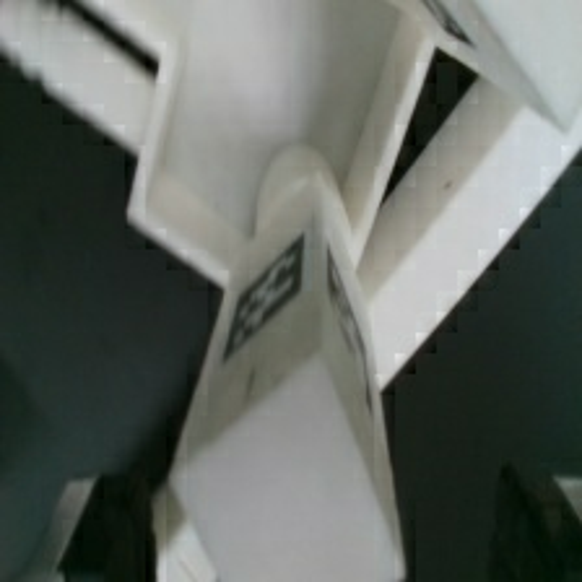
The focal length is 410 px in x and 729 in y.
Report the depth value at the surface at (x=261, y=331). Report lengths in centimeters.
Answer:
8.2 cm
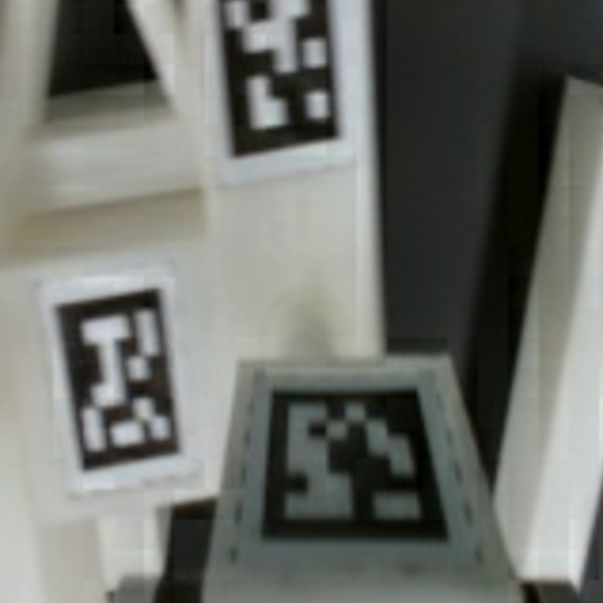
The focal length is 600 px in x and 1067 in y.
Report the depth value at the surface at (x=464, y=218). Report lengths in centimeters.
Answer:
21.4 cm
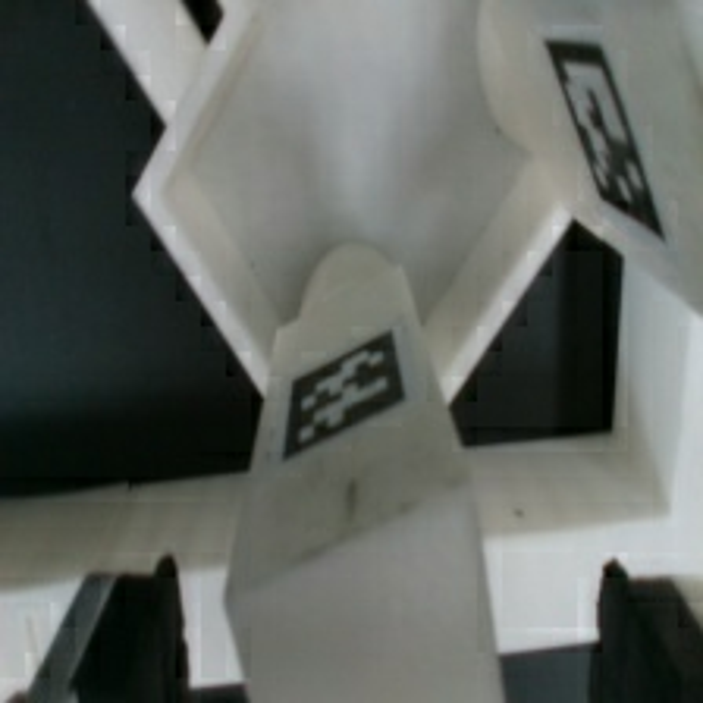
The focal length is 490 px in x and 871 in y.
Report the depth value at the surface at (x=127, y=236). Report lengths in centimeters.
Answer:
13.8 cm
